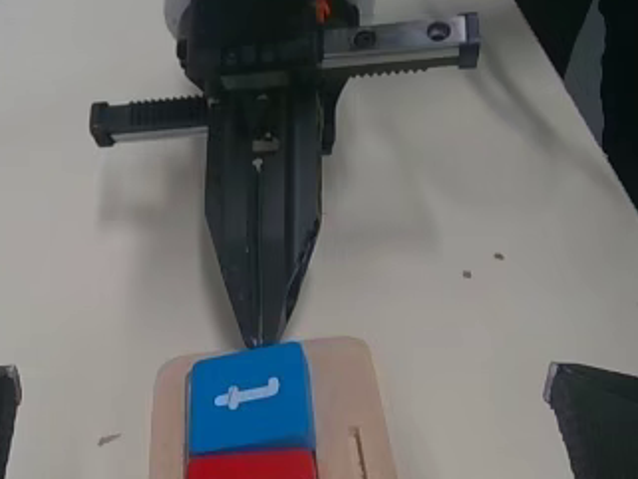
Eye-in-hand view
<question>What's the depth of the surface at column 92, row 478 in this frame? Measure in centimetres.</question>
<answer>Depth: 20.9 cm.</answer>
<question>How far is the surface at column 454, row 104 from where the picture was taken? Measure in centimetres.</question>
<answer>About 34.4 cm.</answer>
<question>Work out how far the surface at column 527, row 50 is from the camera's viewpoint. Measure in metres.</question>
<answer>It's about 0.372 m away.</answer>
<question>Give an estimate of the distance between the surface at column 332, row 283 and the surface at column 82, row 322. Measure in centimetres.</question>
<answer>8.6 cm or so.</answer>
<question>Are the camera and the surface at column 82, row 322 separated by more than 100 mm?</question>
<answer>Yes</answer>
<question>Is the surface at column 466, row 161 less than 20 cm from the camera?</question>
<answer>No</answer>
